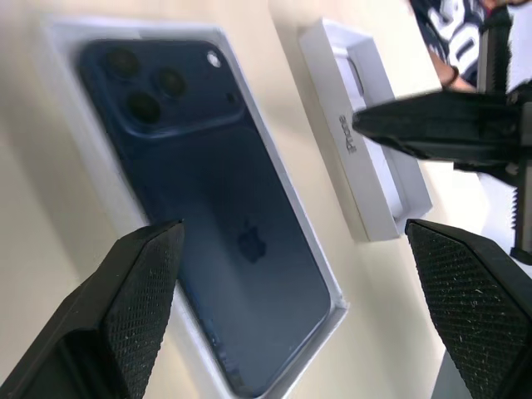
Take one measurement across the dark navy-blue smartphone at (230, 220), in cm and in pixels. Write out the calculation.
Actual size ≈ 17.1 cm
Edges: (132, 26), (304, 364)
Apparent size = √((304 - 132)² + (364 - 26)²) = 379 px
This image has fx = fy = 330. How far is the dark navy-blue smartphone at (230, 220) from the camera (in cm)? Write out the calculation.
Distance from the camera = focal length · actual size / apparent size = 330 · 17.1 / 379 = 14.9 cm
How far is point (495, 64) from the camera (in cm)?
16.9
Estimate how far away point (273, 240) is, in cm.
16.5
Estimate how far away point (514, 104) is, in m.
0.143
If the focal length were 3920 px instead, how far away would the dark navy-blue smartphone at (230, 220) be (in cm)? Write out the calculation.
Distance from the camera = focal length · actual size / apparent size = 3920 · 17.1 / 379 = 176.9 cm
